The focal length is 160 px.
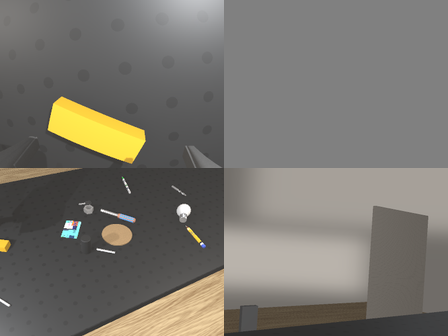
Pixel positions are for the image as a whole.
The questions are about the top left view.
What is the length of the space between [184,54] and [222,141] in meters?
0.116

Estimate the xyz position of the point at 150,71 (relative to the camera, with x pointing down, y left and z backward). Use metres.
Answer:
(-0.012, -0.034, -0.142)

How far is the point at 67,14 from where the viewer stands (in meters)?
0.138

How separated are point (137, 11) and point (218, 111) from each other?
130 mm

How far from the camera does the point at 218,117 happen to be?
144 mm

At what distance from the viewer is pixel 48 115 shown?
0.548ft

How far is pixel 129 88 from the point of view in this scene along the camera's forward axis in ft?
0.487

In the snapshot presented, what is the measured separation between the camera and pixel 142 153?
0.165 meters

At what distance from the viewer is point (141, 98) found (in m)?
0.150

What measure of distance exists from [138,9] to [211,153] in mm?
181

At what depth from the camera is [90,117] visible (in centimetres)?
14.3

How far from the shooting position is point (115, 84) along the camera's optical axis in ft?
0.490

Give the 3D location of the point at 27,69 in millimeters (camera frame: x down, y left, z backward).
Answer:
(-17, 90, -156)
